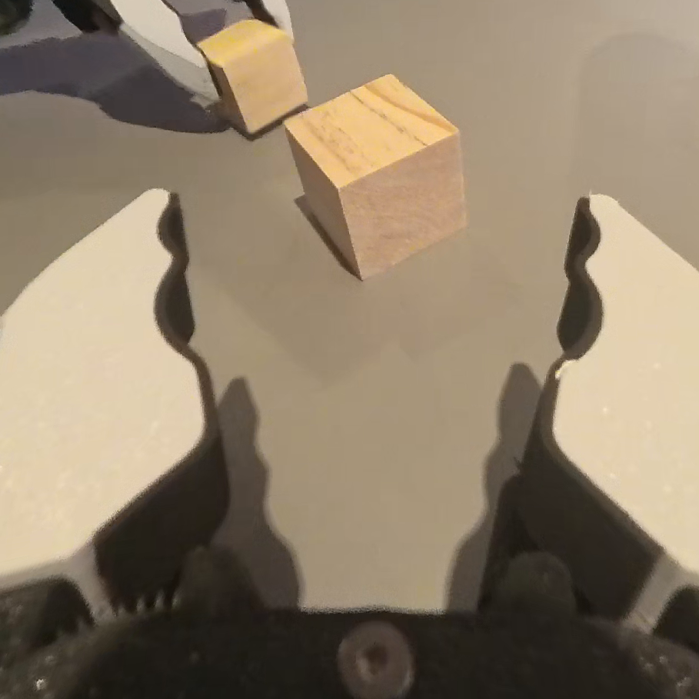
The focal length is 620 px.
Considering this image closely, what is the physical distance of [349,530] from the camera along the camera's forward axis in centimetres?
19.6

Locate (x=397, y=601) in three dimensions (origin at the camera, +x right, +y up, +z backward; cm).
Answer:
(1.4, -6.5, -18.3)

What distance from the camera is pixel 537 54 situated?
1.019ft

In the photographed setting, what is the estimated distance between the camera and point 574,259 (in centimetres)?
12.0

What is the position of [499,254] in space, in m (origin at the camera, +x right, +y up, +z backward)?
(0.061, 0.040, -0.241)

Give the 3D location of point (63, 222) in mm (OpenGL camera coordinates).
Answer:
(-139, 66, -303)

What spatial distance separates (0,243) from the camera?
0.993 ft

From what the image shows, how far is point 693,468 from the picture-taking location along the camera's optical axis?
0.071m

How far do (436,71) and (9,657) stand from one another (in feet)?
1.069

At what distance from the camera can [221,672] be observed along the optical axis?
0.055m

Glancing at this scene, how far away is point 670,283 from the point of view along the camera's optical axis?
95mm

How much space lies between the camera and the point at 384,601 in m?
0.184

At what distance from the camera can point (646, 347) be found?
8.5 centimetres
